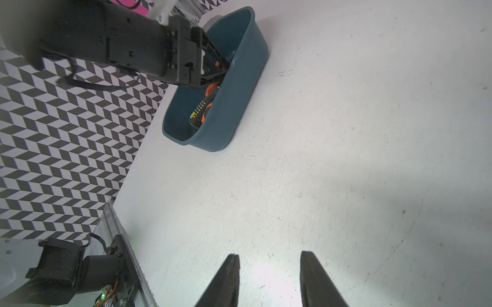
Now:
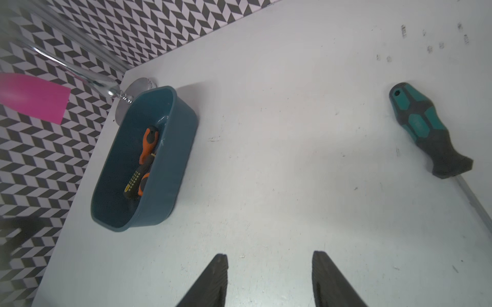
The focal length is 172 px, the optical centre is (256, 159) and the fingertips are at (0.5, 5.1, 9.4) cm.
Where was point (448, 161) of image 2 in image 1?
out of view
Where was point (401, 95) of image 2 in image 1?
out of view
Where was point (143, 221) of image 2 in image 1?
[202, 144]
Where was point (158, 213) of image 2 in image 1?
[216, 141]
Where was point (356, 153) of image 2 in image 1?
out of view
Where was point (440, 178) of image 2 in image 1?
out of view
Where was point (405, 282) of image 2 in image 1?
out of view
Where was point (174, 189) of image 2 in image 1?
[235, 121]
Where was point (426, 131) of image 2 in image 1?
out of view
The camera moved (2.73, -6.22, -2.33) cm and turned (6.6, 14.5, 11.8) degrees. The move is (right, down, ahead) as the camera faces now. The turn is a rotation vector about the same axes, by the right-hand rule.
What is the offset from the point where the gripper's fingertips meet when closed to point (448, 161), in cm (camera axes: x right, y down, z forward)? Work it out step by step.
Same point in image 1: out of view, so can't triangulate
Depth ≈ 14.7 cm
Right of the camera = (x - centre x) · depth / focal length = (448 - 256) · 14.7 / 172 = 16.4 cm
Down from the camera = (y - centre y) · depth / focal length = (161 - 159) · 14.7 / 172 = 0.2 cm
Offset = (right, down, depth) - fingertips = (16.4, 0.2, 14.7) - (0.5, 5.1, 9.4) = (15.9, -4.9, 5.3) cm
If I closed now, would that point be between the fingertips? no
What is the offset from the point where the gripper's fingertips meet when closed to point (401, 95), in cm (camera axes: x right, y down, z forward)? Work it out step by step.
Same point in image 1: out of view, so can't triangulate
Depth ≈ 17.7 cm
Right of the camera ≈ 14.9 cm
Down from the camera ≈ -6.2 cm
Offset = (right, down, depth) - fingertips = (14.9, -6.2, 17.7) - (0.5, 5.1, 9.4) = (14.4, -11.3, 8.3) cm
If I closed now, would that point be between the fingertips? no
